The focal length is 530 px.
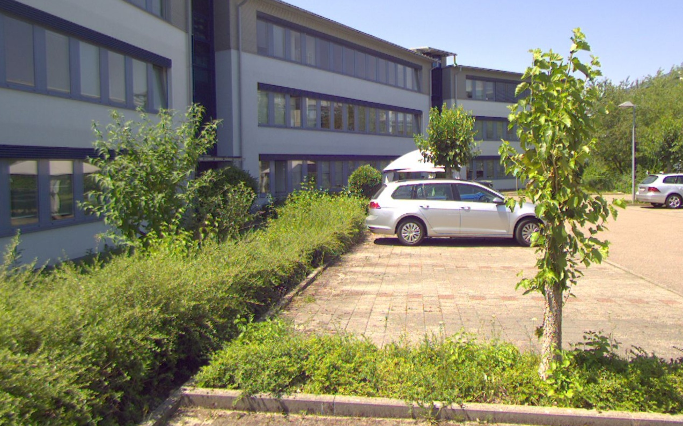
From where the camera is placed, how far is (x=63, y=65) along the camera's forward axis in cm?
1439

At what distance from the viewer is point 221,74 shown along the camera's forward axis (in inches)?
924

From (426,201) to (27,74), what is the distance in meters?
10.2

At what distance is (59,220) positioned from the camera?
14120mm

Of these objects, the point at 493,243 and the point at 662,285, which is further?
the point at 493,243

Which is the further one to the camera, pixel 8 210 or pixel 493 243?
pixel 8 210

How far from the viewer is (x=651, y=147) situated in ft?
77.1

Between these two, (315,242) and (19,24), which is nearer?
(315,242)

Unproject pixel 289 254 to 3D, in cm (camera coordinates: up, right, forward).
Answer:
(-51, -65, 691)

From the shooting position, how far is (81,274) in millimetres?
12385

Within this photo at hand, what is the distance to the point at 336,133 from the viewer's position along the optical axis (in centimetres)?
3004

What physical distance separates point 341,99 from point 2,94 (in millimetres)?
20267

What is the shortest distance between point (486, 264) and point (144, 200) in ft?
17.7

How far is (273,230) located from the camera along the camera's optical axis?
405 inches

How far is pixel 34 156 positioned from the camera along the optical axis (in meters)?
13.5

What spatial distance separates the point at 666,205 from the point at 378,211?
15078 mm

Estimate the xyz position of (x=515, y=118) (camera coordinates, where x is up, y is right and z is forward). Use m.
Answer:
(0.62, 1.20, 3.54)

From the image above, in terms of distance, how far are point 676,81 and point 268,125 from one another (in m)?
28.0

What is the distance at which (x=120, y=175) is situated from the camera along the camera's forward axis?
7712 mm

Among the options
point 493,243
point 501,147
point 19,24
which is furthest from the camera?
point 19,24

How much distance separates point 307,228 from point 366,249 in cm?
134

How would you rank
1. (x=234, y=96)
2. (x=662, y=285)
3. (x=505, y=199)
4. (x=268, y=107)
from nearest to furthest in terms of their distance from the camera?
(x=505, y=199) < (x=662, y=285) < (x=234, y=96) < (x=268, y=107)

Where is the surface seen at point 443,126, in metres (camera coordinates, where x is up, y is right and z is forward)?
(2.24, 2.79, 14.04)
